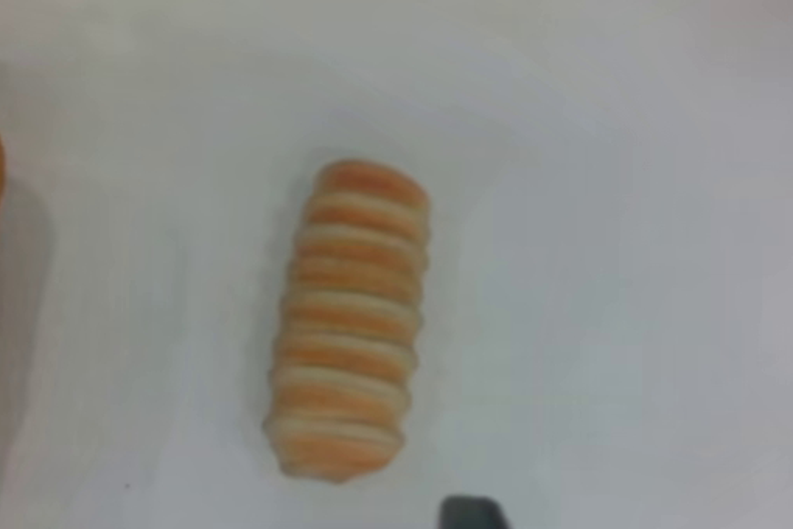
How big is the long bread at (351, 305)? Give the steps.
Actual size ≈ 14.2 cm
Endpoints: (326, 479), (373, 162)
Apparent size = √((373 − 326)² + (479 − 162)²) = 320 px
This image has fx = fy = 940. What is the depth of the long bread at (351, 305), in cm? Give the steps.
Depth = focal length × actual size / apparent size = 940 × 14.2 / 320 = 41.7 cm
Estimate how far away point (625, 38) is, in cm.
50.0
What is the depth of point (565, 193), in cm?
47.1
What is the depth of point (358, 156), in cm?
46.4
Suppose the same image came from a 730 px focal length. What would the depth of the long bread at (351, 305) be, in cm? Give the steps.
Depth = focal length × actual size / apparent size = 730 × 14.2 / 320 = 32.4 cm
